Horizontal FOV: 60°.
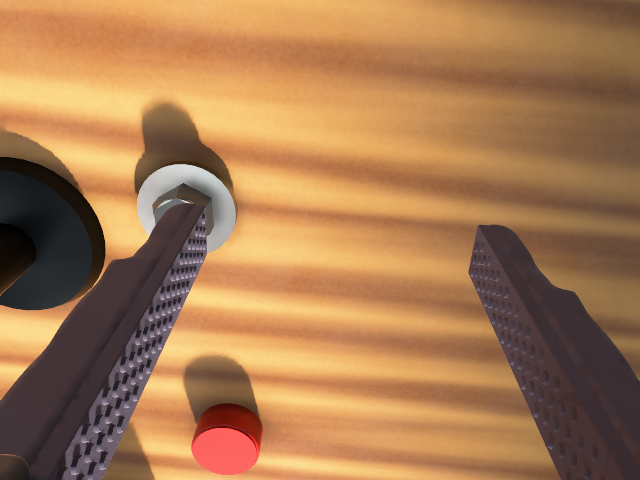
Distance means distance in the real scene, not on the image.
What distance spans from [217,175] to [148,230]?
0.212 feet

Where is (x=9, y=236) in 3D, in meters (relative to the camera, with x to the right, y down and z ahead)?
(-0.205, -0.002, 0.363)

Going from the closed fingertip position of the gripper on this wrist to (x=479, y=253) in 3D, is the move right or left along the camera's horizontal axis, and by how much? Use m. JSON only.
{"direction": "right", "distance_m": 0.041}

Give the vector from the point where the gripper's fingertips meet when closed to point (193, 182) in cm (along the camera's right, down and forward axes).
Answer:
(-9.1, -3.8, 20.1)

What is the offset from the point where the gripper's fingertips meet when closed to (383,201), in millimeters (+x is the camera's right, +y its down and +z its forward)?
(38, -26, 211)

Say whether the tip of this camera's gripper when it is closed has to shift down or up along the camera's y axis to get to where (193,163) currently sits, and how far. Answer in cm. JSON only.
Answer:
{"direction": "up", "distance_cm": 5.1}

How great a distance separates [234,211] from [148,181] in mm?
60

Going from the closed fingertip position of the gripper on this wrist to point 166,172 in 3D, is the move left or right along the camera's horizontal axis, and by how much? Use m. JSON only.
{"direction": "left", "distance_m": 0.108}

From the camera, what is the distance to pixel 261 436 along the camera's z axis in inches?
18.19

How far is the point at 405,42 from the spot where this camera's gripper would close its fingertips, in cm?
21.1

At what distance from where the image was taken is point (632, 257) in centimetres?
39.3

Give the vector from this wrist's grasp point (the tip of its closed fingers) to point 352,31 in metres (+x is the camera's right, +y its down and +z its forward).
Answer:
(0.014, -0.126, 0.165)

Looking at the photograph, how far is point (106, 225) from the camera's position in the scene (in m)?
0.39

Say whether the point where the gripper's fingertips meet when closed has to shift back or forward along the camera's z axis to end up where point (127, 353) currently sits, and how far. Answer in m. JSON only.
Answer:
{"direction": "back", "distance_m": 0.065}

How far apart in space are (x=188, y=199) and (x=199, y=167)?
0.02m

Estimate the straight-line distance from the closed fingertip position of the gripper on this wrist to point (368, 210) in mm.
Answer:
217

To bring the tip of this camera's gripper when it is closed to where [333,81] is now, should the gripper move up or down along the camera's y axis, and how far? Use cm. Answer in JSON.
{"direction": "up", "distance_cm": 9.9}

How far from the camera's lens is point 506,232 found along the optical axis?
0.519 ft

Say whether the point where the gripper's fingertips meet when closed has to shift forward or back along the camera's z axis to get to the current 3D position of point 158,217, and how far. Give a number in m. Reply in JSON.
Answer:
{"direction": "forward", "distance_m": 0.190}

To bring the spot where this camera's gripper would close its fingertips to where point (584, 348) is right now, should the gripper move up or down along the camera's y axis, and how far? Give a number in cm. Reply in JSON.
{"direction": "down", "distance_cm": 2.1}
